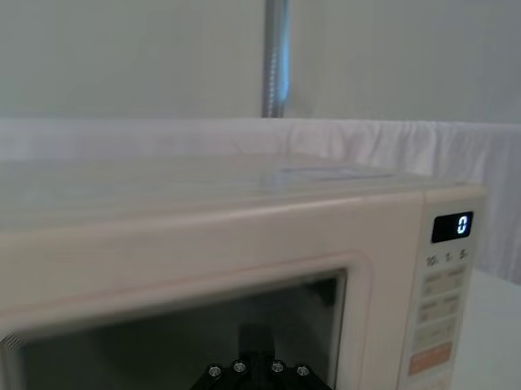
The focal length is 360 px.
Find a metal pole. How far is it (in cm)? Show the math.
Location: (276, 50)
Endpoints: (264, 52), (288, 53)
Size in the image = √((288 - 264)² + (53 - 52)²) = 24 px
Real size ≈ 5.8 cm
Depth = focal length × real size / size in the image = 360 × 5.8 / 24 = 87.0 cm
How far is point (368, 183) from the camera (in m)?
0.307
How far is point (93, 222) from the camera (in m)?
0.186
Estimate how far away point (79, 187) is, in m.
0.272
